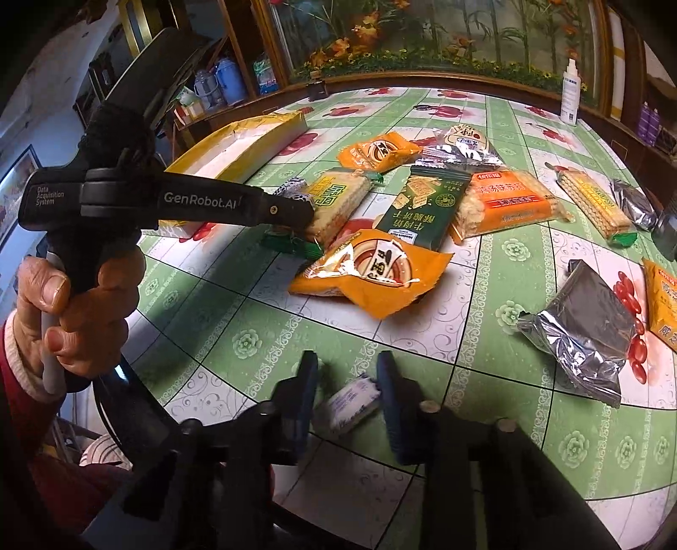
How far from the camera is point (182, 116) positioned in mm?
1393

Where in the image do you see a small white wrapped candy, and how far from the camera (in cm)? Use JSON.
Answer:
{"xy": [351, 402], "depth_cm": 10.1}

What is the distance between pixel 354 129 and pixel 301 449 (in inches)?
16.08

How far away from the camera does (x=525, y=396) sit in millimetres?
101

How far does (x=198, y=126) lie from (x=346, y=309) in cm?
227.0

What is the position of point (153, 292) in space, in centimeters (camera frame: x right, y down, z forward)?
(-18.9, 0.0, 20.6)

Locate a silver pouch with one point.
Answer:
(593,326)

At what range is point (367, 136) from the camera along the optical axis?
31.8 centimetres

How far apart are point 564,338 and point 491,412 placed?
0.166ft

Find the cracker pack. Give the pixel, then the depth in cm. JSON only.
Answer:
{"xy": [339, 199], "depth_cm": 19.2}

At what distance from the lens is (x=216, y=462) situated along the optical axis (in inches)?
2.55

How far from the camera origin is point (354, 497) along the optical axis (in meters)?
0.089

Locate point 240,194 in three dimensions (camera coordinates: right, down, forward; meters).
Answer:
(-0.043, -0.040, 0.096)

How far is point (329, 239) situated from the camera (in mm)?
184

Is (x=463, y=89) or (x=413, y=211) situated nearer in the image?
(x=413, y=211)

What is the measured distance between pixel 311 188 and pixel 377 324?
13.5 centimetres

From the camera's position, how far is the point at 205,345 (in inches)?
6.15

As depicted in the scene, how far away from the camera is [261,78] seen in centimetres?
115.4

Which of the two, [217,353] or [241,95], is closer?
[217,353]

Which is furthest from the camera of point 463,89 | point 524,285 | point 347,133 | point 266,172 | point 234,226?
point 463,89
